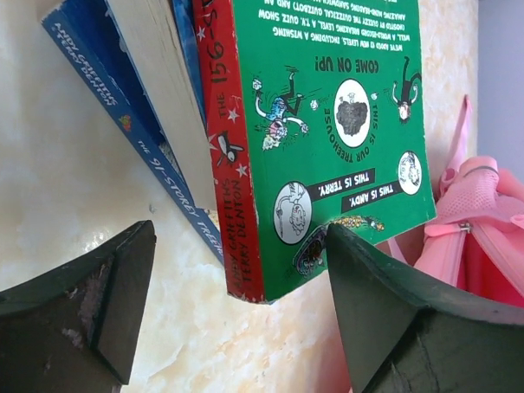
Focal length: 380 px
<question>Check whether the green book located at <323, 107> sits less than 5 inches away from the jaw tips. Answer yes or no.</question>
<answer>yes</answer>
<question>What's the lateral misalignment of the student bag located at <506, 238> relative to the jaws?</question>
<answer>right by 9.8 inches</answer>
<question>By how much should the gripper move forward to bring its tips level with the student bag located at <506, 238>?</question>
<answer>4.0 inches</answer>
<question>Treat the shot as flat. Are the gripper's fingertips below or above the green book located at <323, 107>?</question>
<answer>below</answer>
